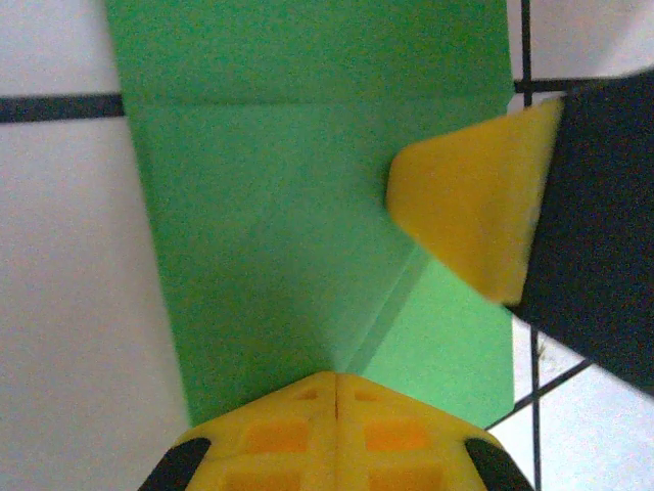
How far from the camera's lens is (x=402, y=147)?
3.81 inches

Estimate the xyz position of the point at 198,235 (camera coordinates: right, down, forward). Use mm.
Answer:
(-24, -2, 76)

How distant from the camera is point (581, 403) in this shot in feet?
0.505

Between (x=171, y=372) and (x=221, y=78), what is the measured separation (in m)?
0.056

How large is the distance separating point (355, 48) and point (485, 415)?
11.2 centimetres

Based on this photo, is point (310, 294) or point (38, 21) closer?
point (38, 21)

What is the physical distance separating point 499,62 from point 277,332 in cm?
9.3

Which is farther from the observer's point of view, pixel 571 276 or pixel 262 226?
pixel 262 226

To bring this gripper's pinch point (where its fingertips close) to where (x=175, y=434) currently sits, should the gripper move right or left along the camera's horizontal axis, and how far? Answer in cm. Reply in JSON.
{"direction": "left", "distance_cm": 3.1}

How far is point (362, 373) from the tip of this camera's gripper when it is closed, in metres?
0.010

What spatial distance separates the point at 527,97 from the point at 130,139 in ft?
0.353

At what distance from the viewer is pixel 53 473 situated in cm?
6.9

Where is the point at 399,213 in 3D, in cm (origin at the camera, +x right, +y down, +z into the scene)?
(1.7, -0.8, 9.1)

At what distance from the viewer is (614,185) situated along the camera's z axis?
5.7 cm

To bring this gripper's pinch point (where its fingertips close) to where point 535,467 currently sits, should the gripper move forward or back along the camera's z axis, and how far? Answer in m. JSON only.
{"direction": "forward", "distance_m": 0.050}

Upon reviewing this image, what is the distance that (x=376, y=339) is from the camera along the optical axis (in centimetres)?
10.0

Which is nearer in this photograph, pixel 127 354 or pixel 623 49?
pixel 127 354

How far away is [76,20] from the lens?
63 millimetres

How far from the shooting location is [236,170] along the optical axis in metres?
0.078

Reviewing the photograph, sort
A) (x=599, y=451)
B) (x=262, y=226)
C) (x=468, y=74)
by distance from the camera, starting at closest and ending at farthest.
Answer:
(x=262, y=226) < (x=468, y=74) < (x=599, y=451)

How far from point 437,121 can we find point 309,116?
0.036m

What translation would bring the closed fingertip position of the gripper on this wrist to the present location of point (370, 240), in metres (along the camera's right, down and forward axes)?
(0.009, -0.036, 0.002)

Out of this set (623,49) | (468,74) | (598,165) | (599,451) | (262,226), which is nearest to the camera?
(598,165)

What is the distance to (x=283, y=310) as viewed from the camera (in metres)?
0.087

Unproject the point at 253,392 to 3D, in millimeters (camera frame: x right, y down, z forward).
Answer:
(-15, 31, 86)

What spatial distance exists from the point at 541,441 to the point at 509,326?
5.2cm

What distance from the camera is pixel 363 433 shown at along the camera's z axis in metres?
0.068
